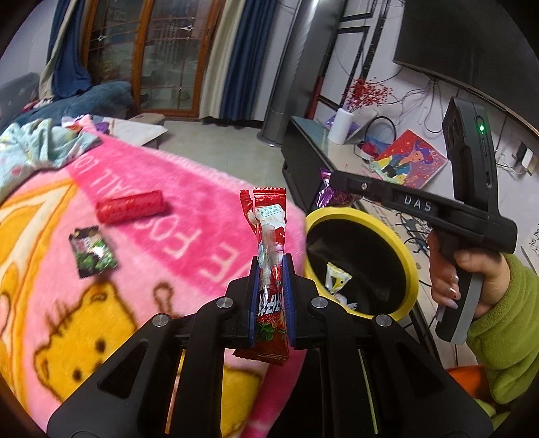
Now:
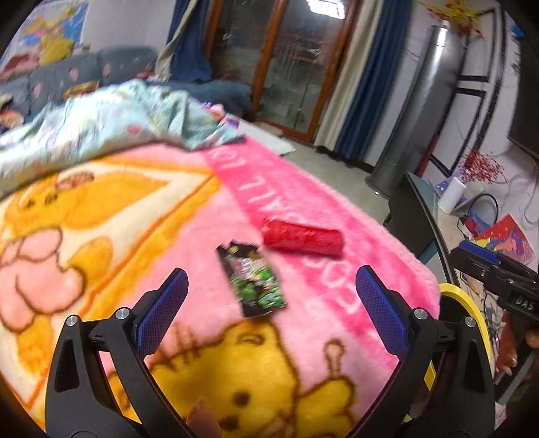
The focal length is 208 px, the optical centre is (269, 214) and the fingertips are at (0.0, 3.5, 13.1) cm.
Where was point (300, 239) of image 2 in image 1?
[123, 208]
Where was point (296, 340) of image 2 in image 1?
[129, 290]
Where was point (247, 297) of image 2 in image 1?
[85, 265]
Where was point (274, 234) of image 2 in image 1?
[104, 211]
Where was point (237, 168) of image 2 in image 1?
[92, 168]
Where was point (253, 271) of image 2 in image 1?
[91, 245]
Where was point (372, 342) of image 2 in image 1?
[203, 280]
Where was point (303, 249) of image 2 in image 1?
[130, 216]
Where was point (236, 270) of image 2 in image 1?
[77, 248]
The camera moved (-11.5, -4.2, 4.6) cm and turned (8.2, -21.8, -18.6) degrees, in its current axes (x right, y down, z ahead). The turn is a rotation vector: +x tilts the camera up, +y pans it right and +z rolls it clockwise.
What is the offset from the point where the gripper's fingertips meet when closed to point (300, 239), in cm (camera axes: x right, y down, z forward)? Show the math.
Same point in image 1: (123, 208)
Lens distortion: too large to triangulate
Depth ≈ 21.4 cm
Right of the camera = (x - centre x) × depth / focal length = (300 - 269) × 21.4 / 208 = 3.2 cm
Down from the camera = (y - centre y) × depth / focal length = (239 - 214) × 21.4 / 208 = 2.6 cm
From the fingertips = (right, down, depth) - fingertips = (3.2, 2.6, 21.4) - (0.0, 3.5, 13.1) = (3.2, -0.9, 8.3) cm
Between the fingers? no
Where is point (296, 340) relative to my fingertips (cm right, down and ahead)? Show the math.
Same point in image 1: (129, 290)
Lens distortion: too large to triangulate
Depth ≈ 15.1 cm
Right of the camera ≈ 2.3 cm
Down from the camera ≈ 10.6 cm
From the fingertips = (right, down, depth) - fingertips = (2.3, 10.6, 15.1) - (0.0, 3.5, 13.1) = (2.3, 7.1, 2.0) cm
Between the fingers? no
